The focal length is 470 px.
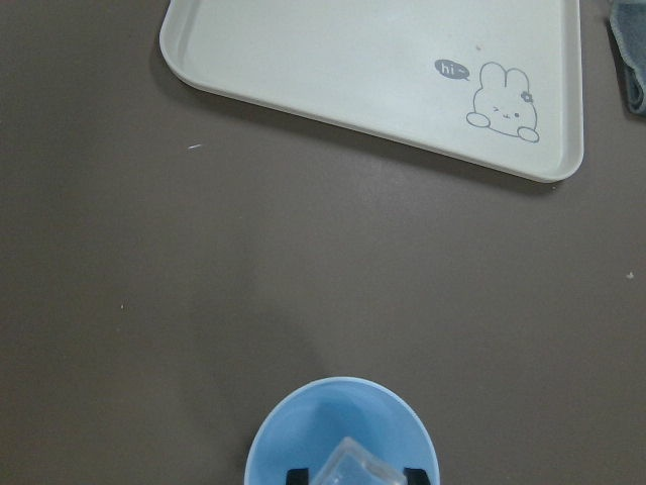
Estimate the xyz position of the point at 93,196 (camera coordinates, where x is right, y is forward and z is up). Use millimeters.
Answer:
(-133, 271, 28)

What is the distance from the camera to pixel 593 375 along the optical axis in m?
0.307

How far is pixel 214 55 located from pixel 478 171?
0.199 metres

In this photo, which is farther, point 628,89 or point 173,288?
point 628,89

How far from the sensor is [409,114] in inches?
13.16

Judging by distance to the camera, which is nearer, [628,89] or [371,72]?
[371,72]

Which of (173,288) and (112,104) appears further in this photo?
(112,104)

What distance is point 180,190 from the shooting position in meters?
0.284

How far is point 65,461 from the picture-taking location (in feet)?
0.757

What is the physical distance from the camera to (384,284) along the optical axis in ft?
0.965

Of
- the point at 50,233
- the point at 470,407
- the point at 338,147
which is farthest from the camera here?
the point at 338,147

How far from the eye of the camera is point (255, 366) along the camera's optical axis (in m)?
0.263

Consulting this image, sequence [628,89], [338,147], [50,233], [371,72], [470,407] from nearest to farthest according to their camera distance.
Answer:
[50,233], [470,407], [338,147], [371,72], [628,89]

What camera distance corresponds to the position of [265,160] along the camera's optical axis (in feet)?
0.989

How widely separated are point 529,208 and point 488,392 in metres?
0.133

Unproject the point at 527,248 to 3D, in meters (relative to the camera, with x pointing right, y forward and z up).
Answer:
(0.141, 0.325, -0.002)

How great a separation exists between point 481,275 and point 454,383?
7.3cm

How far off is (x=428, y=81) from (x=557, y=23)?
0.478 ft

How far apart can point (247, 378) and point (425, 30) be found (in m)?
0.286

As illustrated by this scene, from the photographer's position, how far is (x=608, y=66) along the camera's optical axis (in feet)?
1.295

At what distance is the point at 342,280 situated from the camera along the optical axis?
0.289 metres

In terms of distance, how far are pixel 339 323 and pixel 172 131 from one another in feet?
0.517

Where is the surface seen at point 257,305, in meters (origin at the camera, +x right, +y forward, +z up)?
(-0.038, 0.273, -0.035)
